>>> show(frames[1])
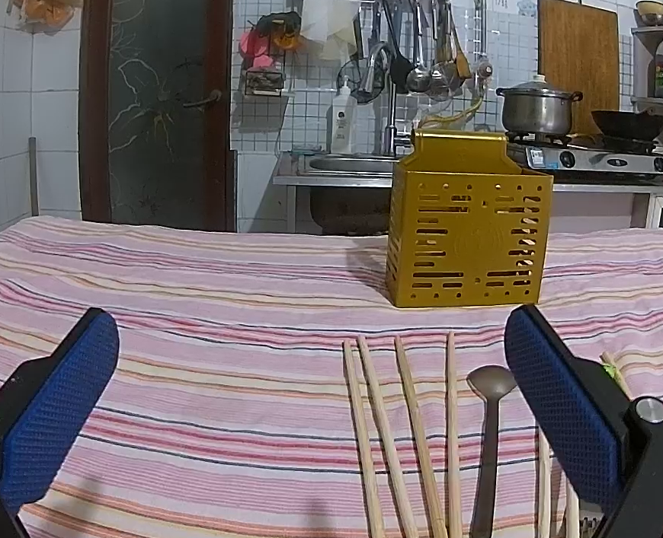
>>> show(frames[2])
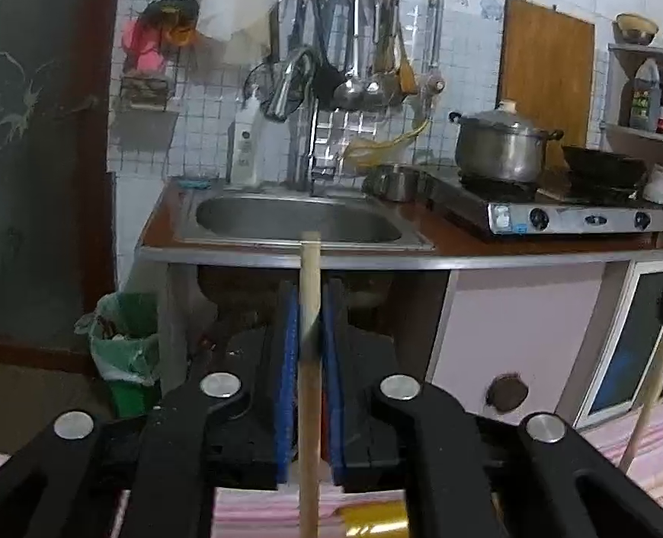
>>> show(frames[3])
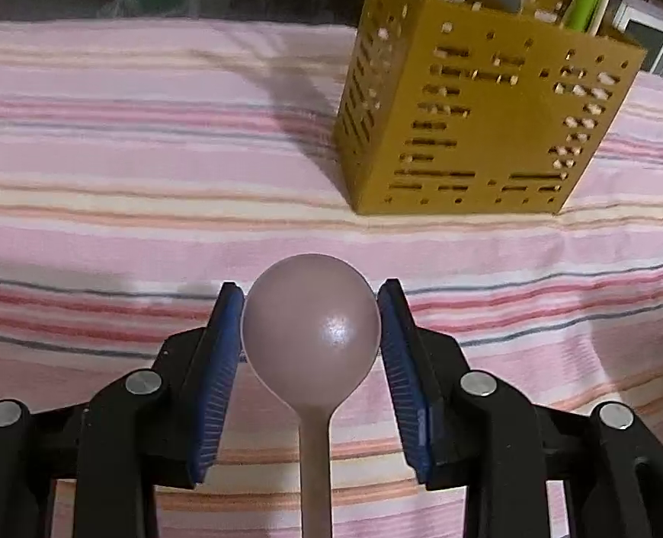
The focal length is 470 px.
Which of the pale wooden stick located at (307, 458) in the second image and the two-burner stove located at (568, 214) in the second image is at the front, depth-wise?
The pale wooden stick.
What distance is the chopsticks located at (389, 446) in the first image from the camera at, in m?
About 0.25m.
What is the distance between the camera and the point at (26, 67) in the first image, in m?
About 1.47m.
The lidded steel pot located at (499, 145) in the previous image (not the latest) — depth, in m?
About 1.06m.
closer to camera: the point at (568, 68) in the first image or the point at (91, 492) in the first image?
The point at (91, 492) in the first image.
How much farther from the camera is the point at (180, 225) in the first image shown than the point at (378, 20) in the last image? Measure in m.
1.59m.
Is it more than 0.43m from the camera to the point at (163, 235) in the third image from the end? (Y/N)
Y.
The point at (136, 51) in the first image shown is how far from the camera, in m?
About 1.55m.
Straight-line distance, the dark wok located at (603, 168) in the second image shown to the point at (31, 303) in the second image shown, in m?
About 1.87m.
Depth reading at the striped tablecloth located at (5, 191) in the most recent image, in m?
About 0.21m.
